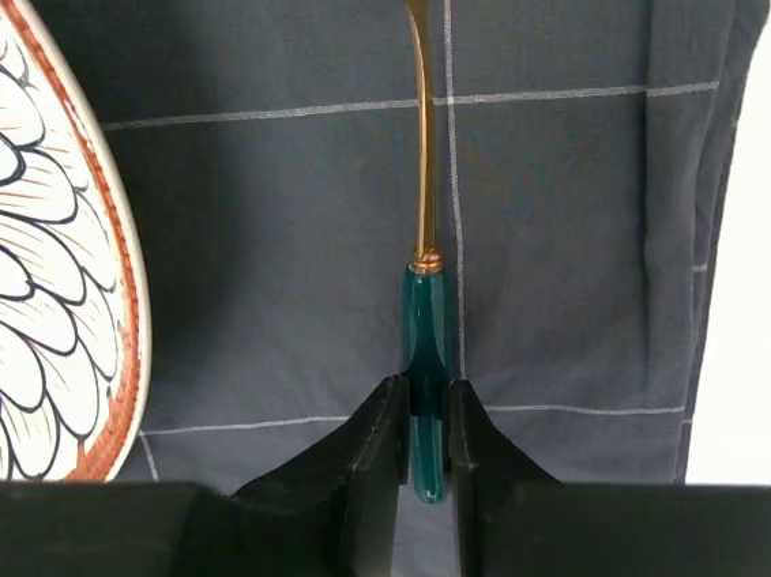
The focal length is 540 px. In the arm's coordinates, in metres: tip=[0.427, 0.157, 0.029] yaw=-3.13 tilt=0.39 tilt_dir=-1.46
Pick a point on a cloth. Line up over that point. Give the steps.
Cloth: pixel (259, 119)
Spot straight below the gripper: (427, 391)
Error right in the image: about -0.036 m
Error up in the image: about 0.071 m
Image right, in the arm's axes = (cos(yaw), sin(yaw)) = (cos(-3.13), sin(-3.13)) = (-1.000, -0.012)
Image up, in the arm's axes = (-sin(yaw), cos(yaw)) = (0.012, -1.000)
Move = error right * image right + error up * image up = -0.036 * (-1.000, -0.012) + 0.071 * (0.012, -1.000) = (0.037, -0.071) m
New position = tip + move = (0.427, 0.157) + (0.037, -0.071) = (0.464, 0.086) m
Length of the move = sqrt(0.037^2 + (-0.071)^2) = 0.080 m
Already lined up (within 0.02 m)? 0.080 >= 0.02, so no
